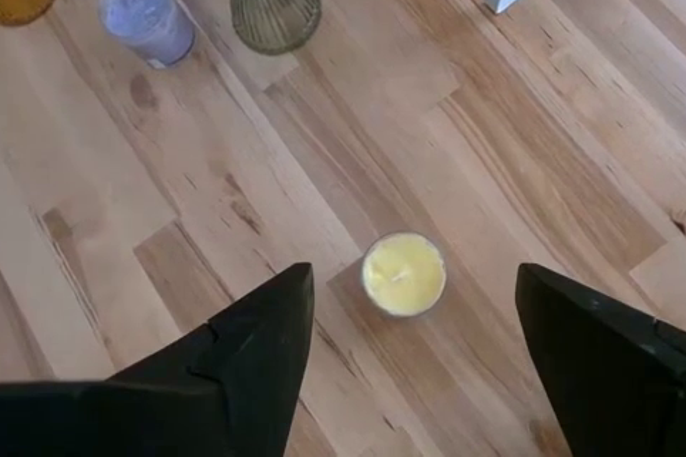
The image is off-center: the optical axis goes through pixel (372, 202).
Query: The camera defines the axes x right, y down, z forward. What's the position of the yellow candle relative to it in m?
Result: (0.014, 0.044, 0.276)
